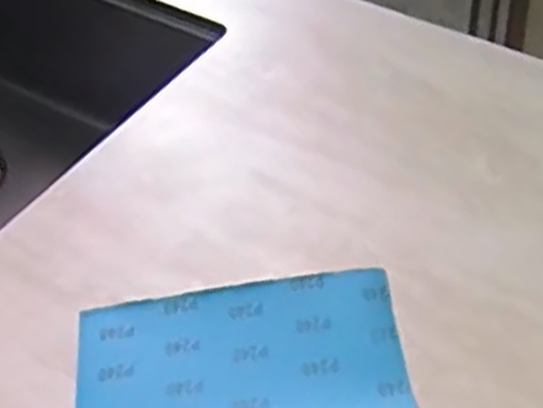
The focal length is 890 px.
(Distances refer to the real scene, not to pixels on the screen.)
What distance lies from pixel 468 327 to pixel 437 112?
8.79 inches

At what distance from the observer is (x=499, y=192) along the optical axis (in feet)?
2.291

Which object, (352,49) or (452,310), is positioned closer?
(452,310)

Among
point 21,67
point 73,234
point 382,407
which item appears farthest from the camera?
point 21,67

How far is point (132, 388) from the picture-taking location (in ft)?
2.042

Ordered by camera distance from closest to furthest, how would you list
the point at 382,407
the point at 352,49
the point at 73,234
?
1. the point at 382,407
2. the point at 73,234
3. the point at 352,49

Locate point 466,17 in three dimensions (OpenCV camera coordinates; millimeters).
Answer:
(380, -363, 1731)

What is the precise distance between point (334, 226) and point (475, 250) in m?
0.114

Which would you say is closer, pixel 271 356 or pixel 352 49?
pixel 271 356

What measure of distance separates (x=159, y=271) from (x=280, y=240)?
9.8 cm

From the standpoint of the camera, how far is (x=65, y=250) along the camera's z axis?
730 millimetres

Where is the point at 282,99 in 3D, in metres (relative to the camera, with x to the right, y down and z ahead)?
(0.010, -0.095, 0.815)

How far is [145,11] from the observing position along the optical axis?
103.5 cm

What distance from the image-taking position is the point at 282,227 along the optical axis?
0.718m

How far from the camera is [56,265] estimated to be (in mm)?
719

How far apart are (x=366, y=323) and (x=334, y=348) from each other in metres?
0.030

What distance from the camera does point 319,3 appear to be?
0.919 m

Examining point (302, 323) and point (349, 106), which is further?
point (349, 106)

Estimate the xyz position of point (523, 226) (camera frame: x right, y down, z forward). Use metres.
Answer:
(0.194, 0.017, 0.673)

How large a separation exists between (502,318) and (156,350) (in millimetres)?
250

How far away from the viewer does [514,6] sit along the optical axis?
1743 millimetres

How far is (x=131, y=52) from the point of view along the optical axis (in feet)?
5.404

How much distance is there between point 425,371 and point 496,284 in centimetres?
9.3
